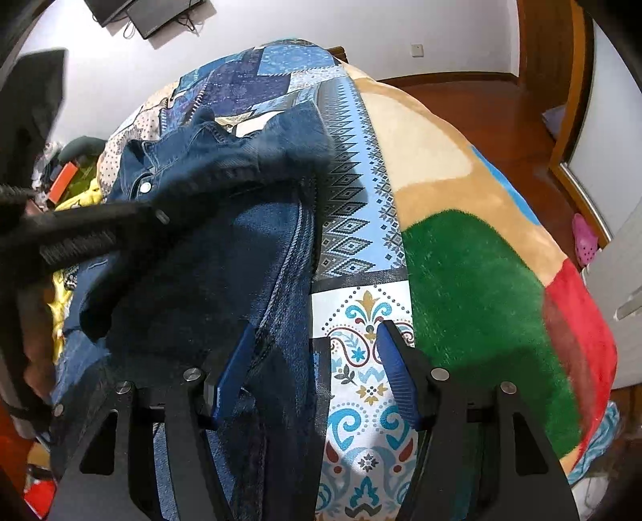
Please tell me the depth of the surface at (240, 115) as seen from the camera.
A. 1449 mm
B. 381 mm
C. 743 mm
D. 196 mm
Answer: B
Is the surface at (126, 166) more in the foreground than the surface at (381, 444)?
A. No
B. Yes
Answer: A
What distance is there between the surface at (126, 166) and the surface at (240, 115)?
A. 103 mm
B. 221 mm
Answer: B
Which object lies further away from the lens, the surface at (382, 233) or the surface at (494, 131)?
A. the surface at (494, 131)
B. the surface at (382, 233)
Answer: A
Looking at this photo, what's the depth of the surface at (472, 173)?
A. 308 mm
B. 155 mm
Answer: B
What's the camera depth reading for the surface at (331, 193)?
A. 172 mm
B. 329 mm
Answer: A
